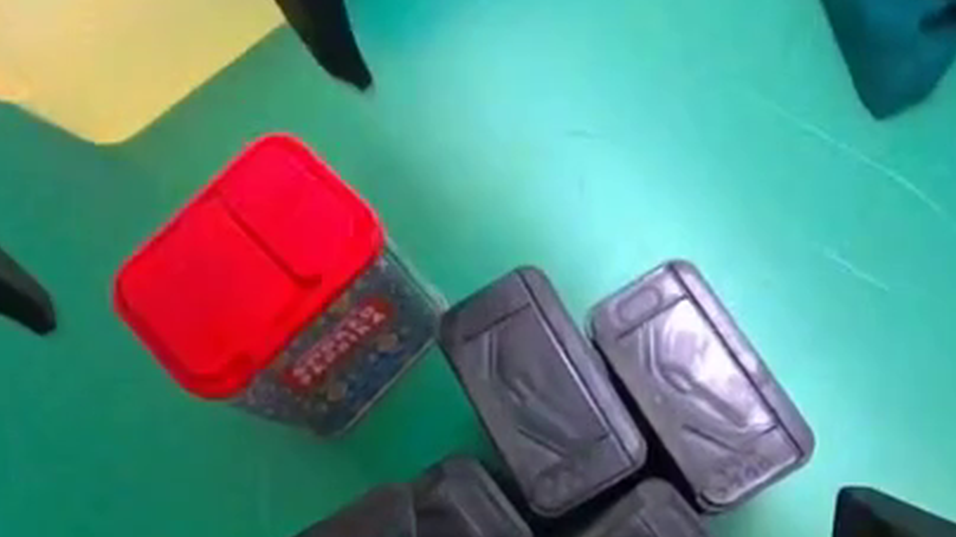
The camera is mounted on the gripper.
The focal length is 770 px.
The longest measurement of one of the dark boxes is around 6 cm.
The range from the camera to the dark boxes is 18 cm.
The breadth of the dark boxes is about 3 cm.
